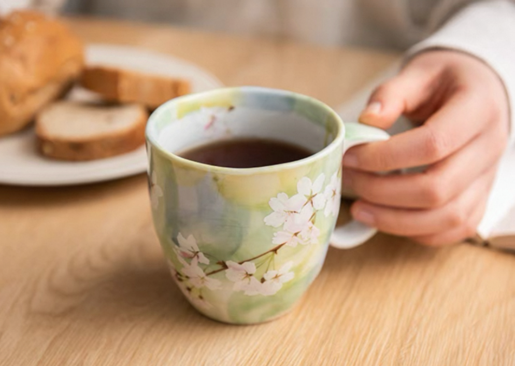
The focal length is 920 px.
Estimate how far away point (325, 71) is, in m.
0.694
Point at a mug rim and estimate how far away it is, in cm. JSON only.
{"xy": [251, 170], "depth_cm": 36.9}
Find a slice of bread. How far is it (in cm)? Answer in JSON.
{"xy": [89, 129], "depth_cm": 56.6}
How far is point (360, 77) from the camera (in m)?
0.680
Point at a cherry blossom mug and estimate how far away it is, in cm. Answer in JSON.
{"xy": [249, 207], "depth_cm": 37.5}
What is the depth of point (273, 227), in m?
0.380
